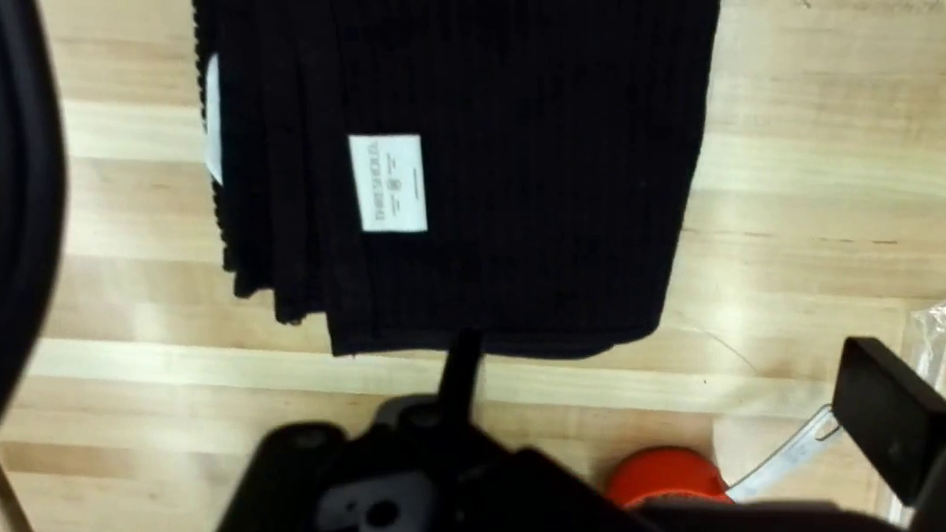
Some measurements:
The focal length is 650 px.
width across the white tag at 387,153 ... 28mm
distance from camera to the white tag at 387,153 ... 264mm
